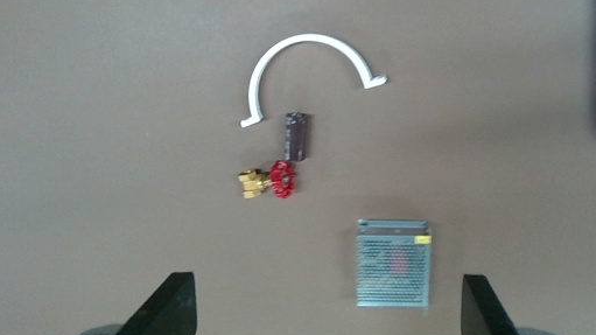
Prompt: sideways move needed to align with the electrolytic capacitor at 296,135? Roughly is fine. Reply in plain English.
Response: Measured left/right from the fingertips, the electrolytic capacitor at 296,135 sits 7 cm to the left.

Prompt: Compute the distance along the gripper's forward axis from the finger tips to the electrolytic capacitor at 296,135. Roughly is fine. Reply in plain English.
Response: The along-axis distance from the fingertips to the electrolytic capacitor at 296,135 works out to 44 cm.

